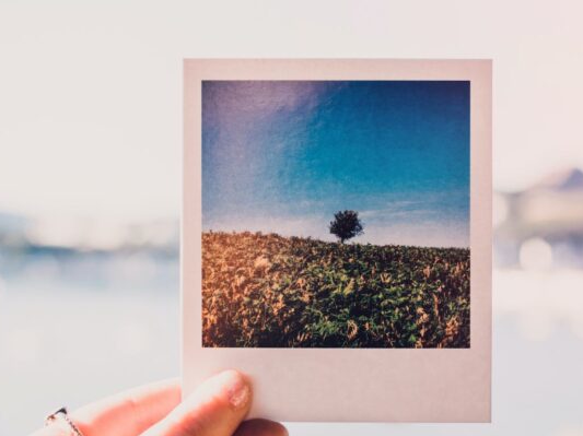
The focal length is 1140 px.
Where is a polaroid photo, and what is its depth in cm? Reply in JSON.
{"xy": [339, 236], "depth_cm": 33.7}
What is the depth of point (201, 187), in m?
0.335
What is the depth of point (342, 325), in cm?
33.5
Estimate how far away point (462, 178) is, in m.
0.337
